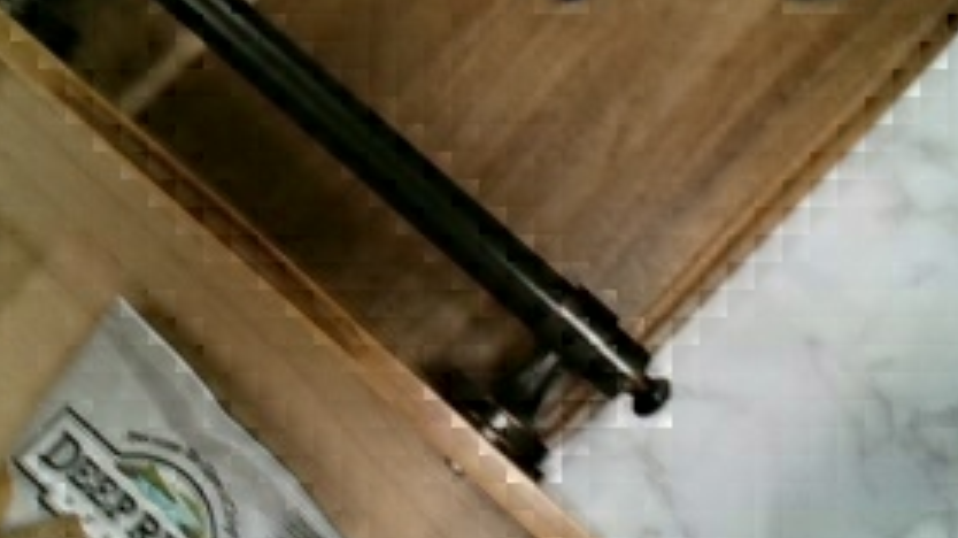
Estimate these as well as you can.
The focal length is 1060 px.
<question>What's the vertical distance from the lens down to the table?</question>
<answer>around 44.2 cm</answer>
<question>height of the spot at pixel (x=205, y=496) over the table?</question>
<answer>around 5.8 cm</answer>
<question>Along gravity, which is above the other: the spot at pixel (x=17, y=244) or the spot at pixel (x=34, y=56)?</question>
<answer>the spot at pixel (x=34, y=56)</answer>
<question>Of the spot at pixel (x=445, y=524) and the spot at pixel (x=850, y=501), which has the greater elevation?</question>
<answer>the spot at pixel (x=445, y=524)</answer>
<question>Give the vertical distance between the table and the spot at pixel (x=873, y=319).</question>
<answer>around 0.0 cm</answer>
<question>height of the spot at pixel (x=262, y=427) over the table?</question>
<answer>around 3.3 cm</answer>
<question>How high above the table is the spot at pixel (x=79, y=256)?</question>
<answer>around 3.1 cm</answer>
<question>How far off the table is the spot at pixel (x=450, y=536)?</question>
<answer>around 3.2 cm</answer>
